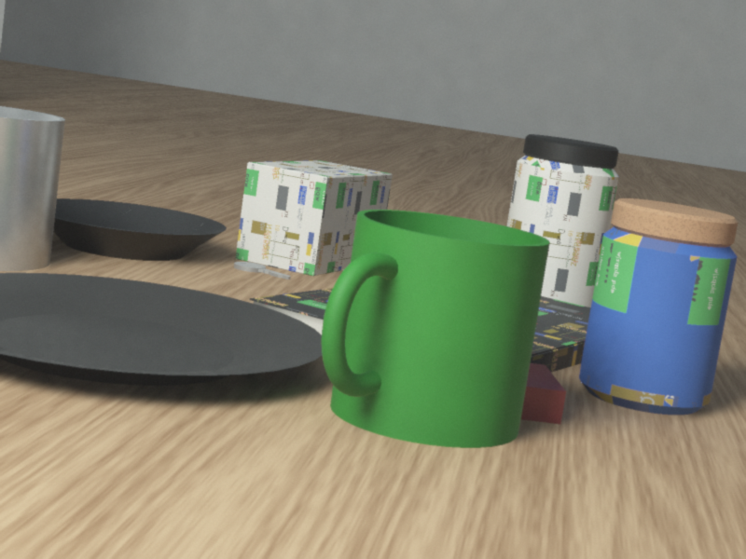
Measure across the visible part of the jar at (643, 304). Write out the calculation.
True size ≈ 6.9 cm
Opposite edges: (593, 296), (725, 319)
Size in the image = √((725 - 593)² + (319 - 296)²) = 134 px
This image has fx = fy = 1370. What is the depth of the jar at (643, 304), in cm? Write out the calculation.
Distance = focal length × true size / size in the image = 1370 × 6.9 / 134 = 70.5 cm
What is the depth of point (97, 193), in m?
1.267
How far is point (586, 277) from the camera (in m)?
0.962
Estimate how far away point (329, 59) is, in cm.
361.7
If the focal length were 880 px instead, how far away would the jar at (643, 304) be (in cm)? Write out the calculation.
Distance = focal length × true size / size in the image = 880 × 6.9 / 134 = 45.3 cm
